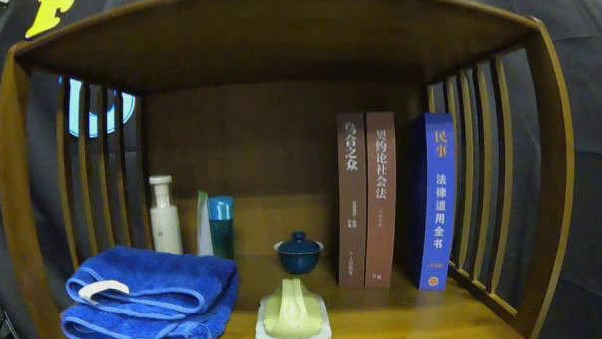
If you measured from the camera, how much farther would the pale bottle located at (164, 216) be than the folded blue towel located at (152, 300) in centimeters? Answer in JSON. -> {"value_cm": 17.8}
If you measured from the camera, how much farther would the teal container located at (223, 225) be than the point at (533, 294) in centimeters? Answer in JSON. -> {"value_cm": 20.7}
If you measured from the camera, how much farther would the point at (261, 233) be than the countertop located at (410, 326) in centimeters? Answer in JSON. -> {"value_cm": 27.5}
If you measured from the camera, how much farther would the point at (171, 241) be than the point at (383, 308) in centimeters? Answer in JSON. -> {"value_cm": 11.0}
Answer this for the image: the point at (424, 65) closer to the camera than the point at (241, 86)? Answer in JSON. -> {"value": true}
